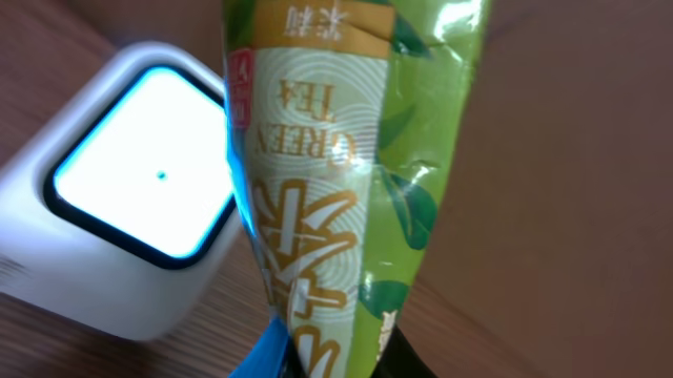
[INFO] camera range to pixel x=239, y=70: 7.1 centimetres
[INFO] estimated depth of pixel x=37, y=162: 13.5 centimetres
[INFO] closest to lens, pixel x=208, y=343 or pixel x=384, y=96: pixel x=384, y=96
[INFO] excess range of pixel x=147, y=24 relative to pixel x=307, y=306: 17.1 centimetres
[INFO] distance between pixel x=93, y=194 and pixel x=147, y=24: 15.5 centimetres
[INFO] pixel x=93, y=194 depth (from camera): 14.3 centimetres
